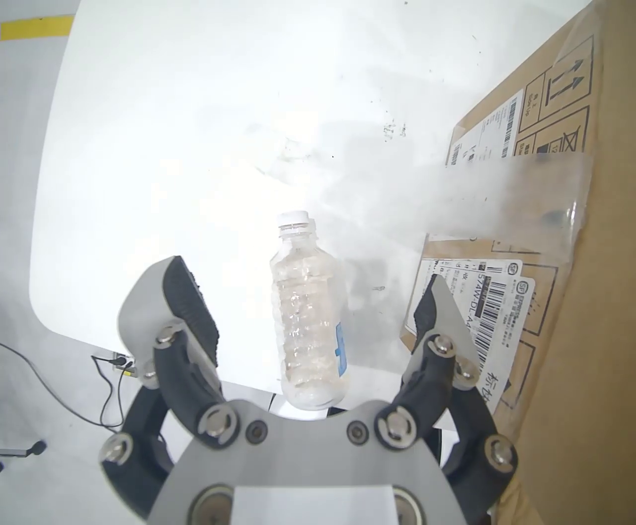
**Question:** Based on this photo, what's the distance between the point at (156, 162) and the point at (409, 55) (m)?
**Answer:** 0.296 metres

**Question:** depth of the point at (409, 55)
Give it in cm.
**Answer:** 23.4 centimetres

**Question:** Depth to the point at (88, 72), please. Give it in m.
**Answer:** 0.250 metres

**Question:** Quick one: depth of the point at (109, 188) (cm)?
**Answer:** 26.3 centimetres

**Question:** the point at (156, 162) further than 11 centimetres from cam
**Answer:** yep

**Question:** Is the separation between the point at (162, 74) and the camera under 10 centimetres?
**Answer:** nope

